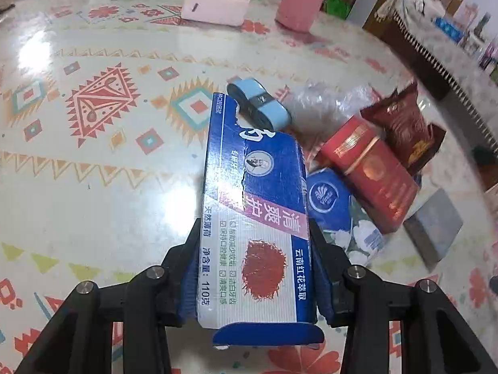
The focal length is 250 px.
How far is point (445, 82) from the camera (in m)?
0.97
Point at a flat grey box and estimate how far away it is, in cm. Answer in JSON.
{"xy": [434, 223], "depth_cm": 18.8}
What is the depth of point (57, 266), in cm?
10.2
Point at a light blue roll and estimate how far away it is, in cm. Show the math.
Location: (260, 102)
Edge pixels: (245, 118), (269, 93)
Apparent span = √((269 − 245)² + (118 − 93)²) = 35 px
Real span ≈ 3.2 cm
Depth = focal length × real span / apparent span = 250 × 3.2 / 35 = 22.9 cm
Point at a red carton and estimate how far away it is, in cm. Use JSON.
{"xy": [370, 175], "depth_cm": 18.1}
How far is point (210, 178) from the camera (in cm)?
11.3
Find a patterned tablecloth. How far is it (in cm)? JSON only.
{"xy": [57, 175], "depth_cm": 13.4}
